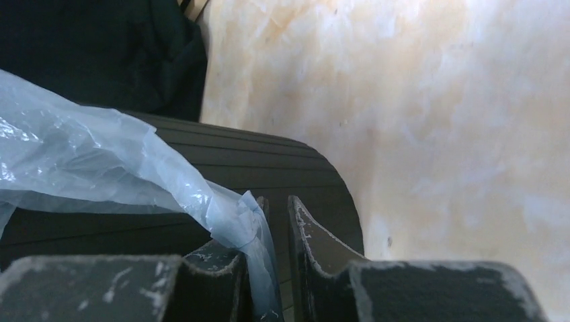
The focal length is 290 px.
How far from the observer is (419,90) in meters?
0.182

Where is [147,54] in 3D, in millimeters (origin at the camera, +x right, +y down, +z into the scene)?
(-188, -149, 394)

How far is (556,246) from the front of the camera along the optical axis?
5.33 inches

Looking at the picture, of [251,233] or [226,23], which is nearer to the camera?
[251,233]

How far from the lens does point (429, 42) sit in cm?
17.8

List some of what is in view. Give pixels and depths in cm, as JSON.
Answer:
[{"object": "trash bin", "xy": [269, 168], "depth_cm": 19.0}]

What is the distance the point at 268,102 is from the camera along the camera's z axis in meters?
0.295

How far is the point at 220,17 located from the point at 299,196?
0.289m

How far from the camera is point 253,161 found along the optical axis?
186mm

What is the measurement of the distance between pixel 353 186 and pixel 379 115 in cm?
5.6

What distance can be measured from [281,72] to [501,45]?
0.176 meters

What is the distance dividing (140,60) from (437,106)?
373mm

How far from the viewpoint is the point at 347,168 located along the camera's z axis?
223mm

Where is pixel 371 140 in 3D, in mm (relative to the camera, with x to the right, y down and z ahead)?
(62, -16, 208)

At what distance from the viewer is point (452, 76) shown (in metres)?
0.168

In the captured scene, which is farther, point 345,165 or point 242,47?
point 242,47

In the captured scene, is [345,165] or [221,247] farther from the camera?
[345,165]

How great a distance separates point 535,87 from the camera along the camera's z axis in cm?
14.1
